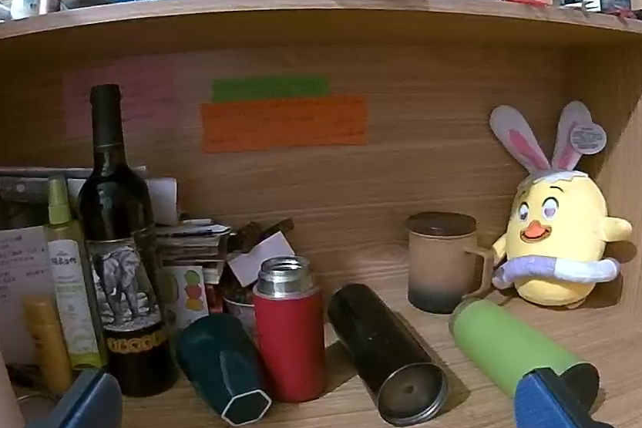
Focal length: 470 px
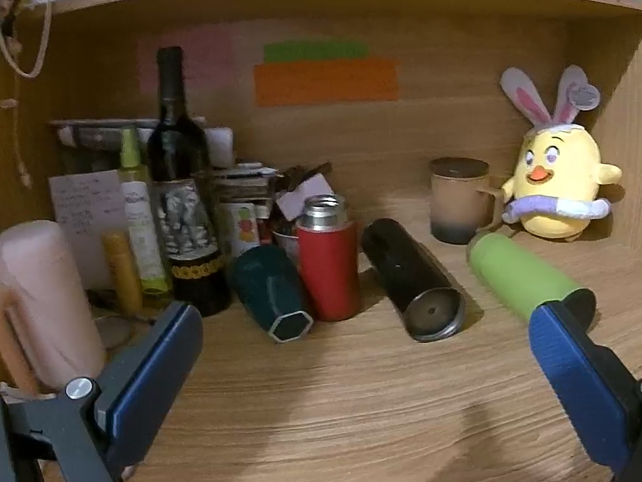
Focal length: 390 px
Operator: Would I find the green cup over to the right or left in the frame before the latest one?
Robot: right
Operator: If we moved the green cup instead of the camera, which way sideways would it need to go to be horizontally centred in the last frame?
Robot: left
